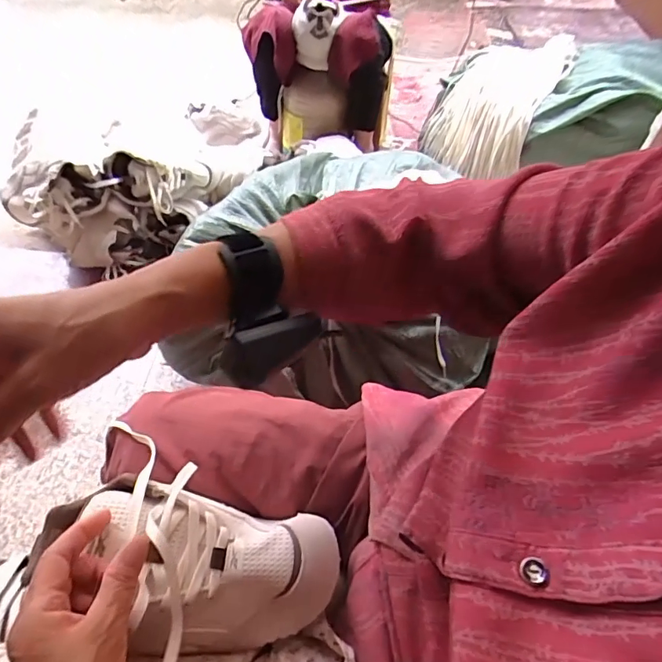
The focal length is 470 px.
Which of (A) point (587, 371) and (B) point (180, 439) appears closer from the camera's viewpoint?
(A) point (587, 371)

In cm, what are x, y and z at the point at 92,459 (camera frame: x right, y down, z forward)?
(-43.2, 23.2, 85.7)

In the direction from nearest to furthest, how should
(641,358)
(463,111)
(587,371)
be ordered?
(641,358) < (587,371) < (463,111)

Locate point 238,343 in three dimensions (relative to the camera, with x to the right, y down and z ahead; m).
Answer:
(-0.056, 0.007, 0.282)

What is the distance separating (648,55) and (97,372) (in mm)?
1573

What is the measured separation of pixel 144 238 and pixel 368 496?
911mm

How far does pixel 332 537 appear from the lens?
397mm

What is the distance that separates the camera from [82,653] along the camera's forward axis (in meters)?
0.270

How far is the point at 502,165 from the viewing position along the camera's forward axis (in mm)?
1197

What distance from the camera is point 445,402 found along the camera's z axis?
47.6cm

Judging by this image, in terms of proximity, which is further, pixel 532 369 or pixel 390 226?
pixel 390 226

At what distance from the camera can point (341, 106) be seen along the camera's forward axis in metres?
1.427

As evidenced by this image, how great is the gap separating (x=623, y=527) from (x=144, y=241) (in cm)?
110.2

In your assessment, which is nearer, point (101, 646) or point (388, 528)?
point (101, 646)

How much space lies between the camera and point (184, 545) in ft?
1.165

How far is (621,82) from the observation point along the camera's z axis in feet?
3.846

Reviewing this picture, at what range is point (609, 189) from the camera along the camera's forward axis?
0.245m

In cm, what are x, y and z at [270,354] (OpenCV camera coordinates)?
(-3.9, 1.5, 30.0)

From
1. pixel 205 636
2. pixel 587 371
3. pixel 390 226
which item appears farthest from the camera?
pixel 205 636

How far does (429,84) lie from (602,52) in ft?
3.209

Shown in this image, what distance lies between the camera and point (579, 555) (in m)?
0.222

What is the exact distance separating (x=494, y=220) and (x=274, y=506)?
30.8 centimetres

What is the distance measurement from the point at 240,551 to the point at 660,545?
0.285 meters
